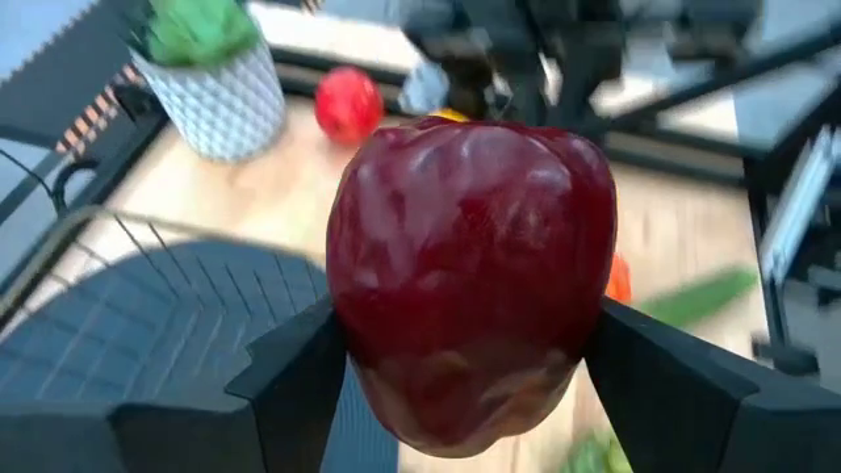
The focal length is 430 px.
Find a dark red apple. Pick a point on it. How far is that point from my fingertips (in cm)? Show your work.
Where the fingertips would meet: at (463, 314), depth: about 11.0 cm
Dark red apple: at (472, 277), depth: about 7.6 cm
Ahead = object depth - fingertip depth = 7.6 - 11.0 = -3.4 cm
Right of the fingertips: about -0.1 cm
Down from the fingertips: about -1.2 cm
Distance = sqrt(ahead^2 + right^2 + down^2) = sqrt((-3.4)^2 + (-0.1)^2 + (-1.2)^2) = 3.6 cm
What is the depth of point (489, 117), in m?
0.528
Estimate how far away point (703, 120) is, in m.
0.562
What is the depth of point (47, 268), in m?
0.429
